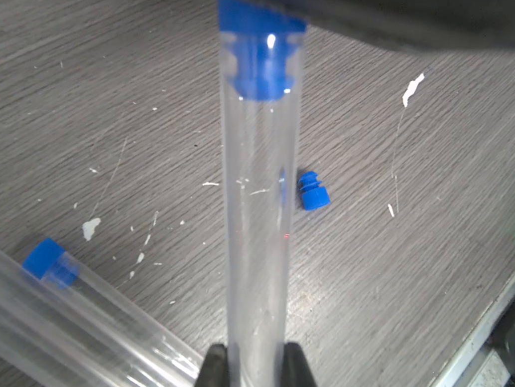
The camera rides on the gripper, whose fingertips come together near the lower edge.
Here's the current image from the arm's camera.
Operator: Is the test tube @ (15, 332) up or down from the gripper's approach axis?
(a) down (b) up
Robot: a
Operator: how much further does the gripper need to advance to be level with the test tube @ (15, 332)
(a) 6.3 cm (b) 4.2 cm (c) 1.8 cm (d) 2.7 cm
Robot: b
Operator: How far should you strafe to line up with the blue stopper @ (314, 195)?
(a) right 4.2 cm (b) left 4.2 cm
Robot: a
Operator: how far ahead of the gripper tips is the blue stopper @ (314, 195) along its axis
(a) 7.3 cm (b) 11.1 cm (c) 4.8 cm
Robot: b
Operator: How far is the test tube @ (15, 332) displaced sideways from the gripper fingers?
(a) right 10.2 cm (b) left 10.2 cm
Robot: b
